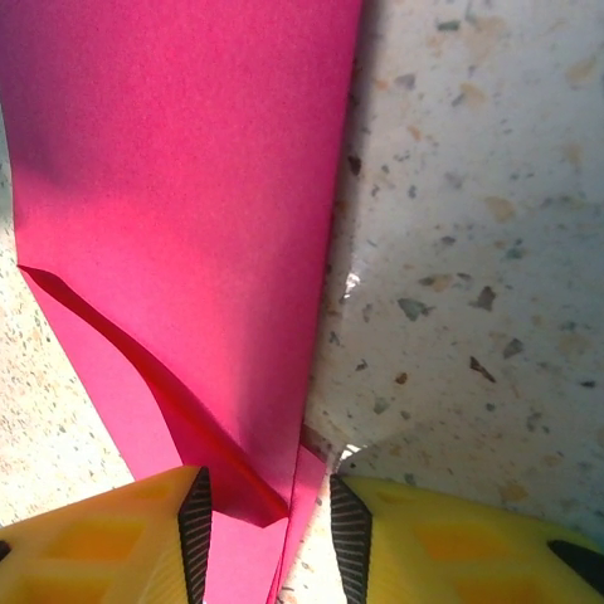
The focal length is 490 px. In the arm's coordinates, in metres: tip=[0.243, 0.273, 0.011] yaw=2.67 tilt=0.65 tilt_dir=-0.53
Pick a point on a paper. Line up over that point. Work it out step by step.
Paper: at (175, 125)
Going straight down, the gripper lands at: (284, 481)
Gap right in the picture ≈ -0.022 m
Gap up in the picture ≈ 0.064 m
Picture right, in the arm's axes = (cos(yaw), sin(yaw)) = (cos(2.67), sin(2.67)) = (-0.891, 0.454)
Picture up, in the arm's axes = (-sin(yaw), cos(yaw)) = (-0.454, -0.891)
Move = gap right × picture right + gap up × picture up = -0.022 × (-0.891, 0.454) + 0.064 × (-0.454, -0.891) = (-0.009, -0.067) m
New position = tip + move = (0.243, 0.273) + (-0.009, -0.067) = (0.234, 0.206) m
Distance to move = √((-0.009)² + (-0.067)²) = 0.068 m
Lined up to begin with (within 0.02 m)? 0.068 ≥ 0.02, so no
